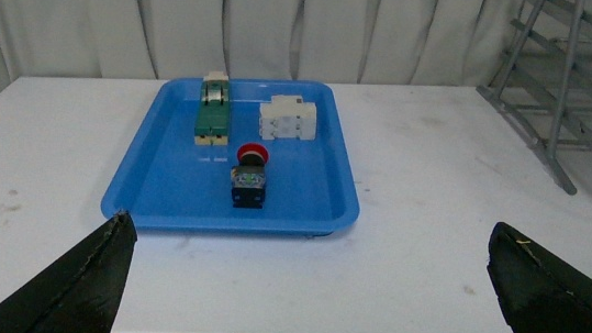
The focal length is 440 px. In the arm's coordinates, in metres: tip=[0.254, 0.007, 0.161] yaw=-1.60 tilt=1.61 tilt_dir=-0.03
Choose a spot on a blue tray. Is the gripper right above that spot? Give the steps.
Blue tray: pixel (154, 186)
Going straight down, the gripper lands: below the picture
Gap right in the picture ≈ -0.132 m
Gap up in the picture ≈ 0.341 m
Picture right, in the arm's axes = (cos(yaw), sin(yaw)) = (cos(-1.60), sin(-1.60)) = (-0.029, -1.000)
Picture up, in the arm's axes = (-sin(yaw), cos(yaw)) = (1.000, -0.029)
Move = gap right * picture right + gap up * picture up = -0.132 * (-0.029, -1.000) + 0.341 * (1.000, -0.029) = (0.345, 0.122) m
Target = tip + move = (0.254, 0.007) + (0.345, 0.122) = (0.599, 0.129) m
Distance to move = sqrt(0.345^2 + 0.122^2) = 0.366 m
Lined up (within 0.02 m)? 0.366 >= 0.02, so no
